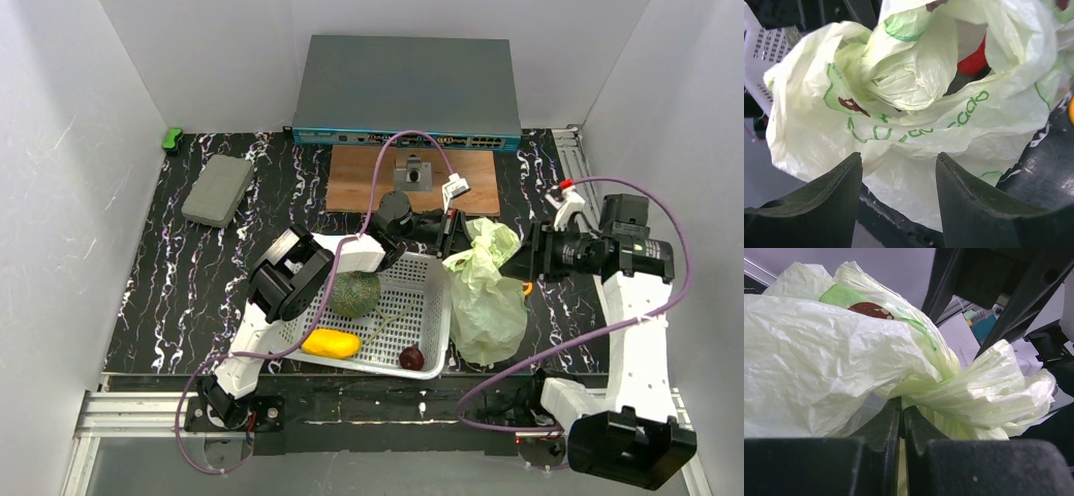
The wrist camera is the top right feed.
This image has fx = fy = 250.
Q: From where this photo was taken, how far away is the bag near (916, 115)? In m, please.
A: 0.167 m
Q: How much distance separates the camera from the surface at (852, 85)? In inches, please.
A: 5.9 in
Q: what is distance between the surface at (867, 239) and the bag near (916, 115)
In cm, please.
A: 38.4 cm
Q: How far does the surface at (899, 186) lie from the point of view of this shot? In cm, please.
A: 20.5 cm
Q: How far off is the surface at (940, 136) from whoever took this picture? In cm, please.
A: 16.8 cm
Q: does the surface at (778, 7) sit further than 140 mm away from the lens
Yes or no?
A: Yes
